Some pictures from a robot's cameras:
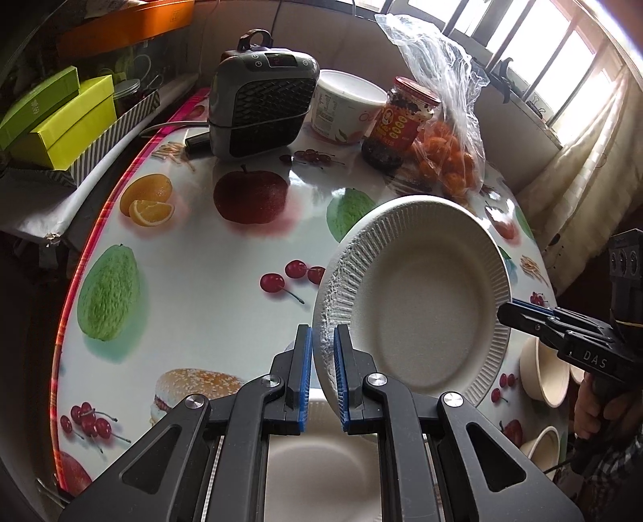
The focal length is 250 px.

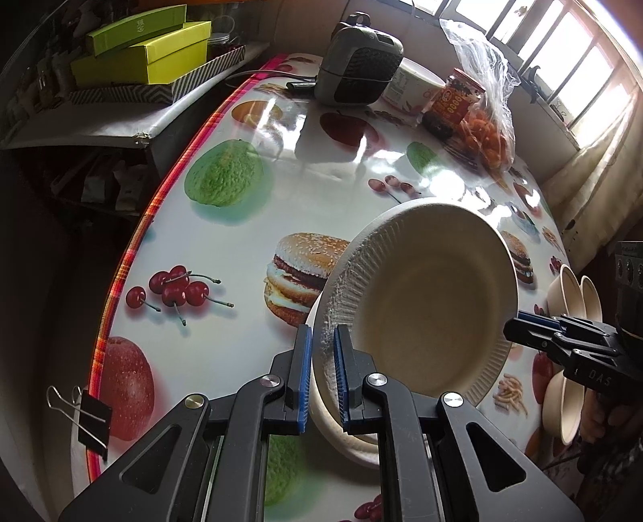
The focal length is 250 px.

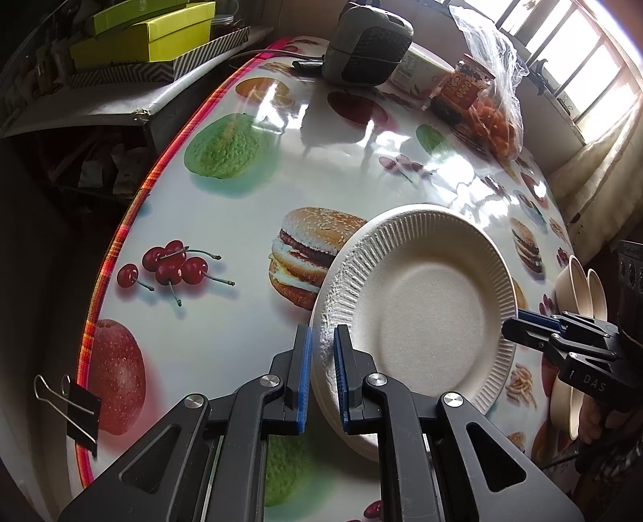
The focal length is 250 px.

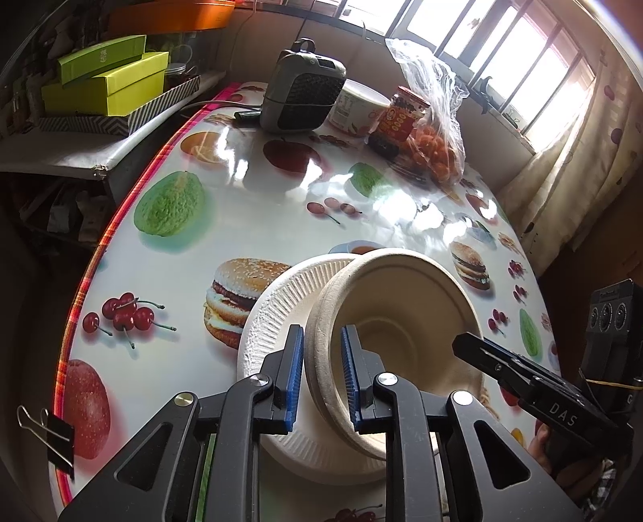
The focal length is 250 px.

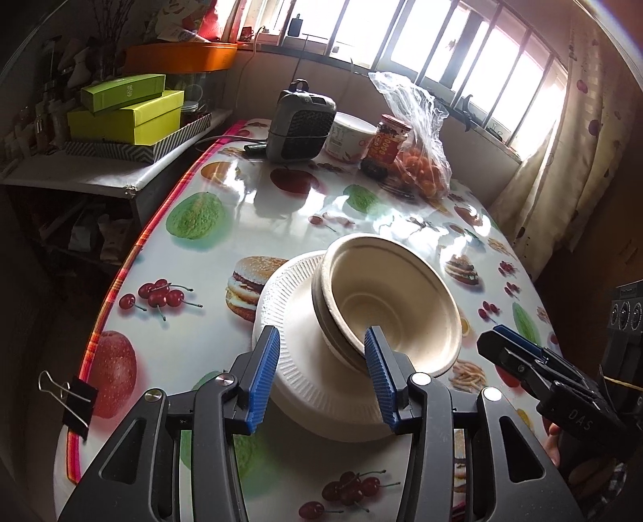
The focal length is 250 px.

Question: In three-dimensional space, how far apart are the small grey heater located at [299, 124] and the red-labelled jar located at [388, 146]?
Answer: Approx. 18.7 centimeters.

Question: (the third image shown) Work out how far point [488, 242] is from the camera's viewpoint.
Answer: Approx. 15.6 centimeters.

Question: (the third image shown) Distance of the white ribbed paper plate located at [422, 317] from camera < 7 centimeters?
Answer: No.

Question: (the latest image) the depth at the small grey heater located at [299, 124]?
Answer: Approx. 34.5 centimeters.

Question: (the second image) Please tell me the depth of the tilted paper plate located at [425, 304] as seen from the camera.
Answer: Approx. 15.2 centimeters.

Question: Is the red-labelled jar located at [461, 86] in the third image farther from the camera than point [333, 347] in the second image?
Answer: Yes.

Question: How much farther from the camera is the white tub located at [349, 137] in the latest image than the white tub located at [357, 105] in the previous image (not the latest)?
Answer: 9.1 centimeters.

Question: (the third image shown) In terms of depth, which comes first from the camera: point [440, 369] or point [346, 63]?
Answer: Point [440, 369].

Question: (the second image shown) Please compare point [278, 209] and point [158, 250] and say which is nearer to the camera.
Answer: Point [158, 250].

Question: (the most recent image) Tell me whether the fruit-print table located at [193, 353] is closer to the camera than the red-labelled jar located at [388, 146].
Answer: Yes.

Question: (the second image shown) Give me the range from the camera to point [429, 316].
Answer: Approx. 15.2 centimeters.

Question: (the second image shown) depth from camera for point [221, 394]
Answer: Approx. 13.9 centimeters.

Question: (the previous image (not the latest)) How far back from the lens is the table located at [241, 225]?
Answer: Approx. 22.3 centimeters.

